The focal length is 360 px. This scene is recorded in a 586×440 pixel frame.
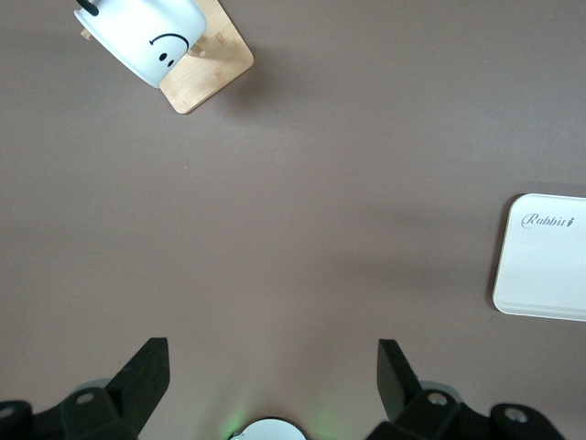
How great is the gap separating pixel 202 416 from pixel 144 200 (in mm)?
451

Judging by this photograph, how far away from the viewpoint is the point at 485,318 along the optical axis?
65.1 cm

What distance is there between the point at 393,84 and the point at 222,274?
44.7 centimetres

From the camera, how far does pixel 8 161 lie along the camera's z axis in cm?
64.2

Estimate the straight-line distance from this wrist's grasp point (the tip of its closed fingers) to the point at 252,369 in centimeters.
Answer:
57.9

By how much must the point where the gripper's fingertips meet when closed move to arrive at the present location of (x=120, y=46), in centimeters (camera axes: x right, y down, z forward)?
(-15.0, -22.4, 15.7)

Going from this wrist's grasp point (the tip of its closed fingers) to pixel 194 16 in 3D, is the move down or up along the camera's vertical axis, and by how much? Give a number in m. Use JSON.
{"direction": "up", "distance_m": 0.266}

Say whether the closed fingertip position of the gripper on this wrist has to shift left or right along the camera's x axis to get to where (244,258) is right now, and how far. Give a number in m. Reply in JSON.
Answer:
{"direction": "left", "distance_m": 0.085}

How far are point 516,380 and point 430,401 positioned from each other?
72.5 centimetres

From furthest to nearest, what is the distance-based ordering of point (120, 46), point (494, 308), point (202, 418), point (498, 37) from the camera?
1. point (202, 418)
2. point (494, 308)
3. point (498, 37)
4. point (120, 46)

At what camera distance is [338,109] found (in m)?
0.598

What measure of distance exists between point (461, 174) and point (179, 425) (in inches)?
28.93

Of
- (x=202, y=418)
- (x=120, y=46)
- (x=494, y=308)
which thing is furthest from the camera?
(x=202, y=418)

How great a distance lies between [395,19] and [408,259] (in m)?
0.403

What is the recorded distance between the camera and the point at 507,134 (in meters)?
0.592

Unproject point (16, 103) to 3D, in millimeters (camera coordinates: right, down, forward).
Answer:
(-495, -213, 622)

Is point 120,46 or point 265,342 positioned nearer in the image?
point 120,46

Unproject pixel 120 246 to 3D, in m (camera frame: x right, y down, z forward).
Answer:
(-0.328, 0.042, 0.660)

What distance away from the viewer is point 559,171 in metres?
0.598

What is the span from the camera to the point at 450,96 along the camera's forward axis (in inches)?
23.05

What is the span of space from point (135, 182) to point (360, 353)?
0.524 meters

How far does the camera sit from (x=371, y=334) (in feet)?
2.190

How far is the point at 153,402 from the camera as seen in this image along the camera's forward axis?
0.136 m

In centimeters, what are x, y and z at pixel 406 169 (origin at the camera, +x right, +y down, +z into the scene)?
(19.0, -9.4, 61.0)

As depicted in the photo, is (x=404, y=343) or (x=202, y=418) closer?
(x=404, y=343)

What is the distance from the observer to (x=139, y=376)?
12.3cm

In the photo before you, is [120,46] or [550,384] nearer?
[120,46]
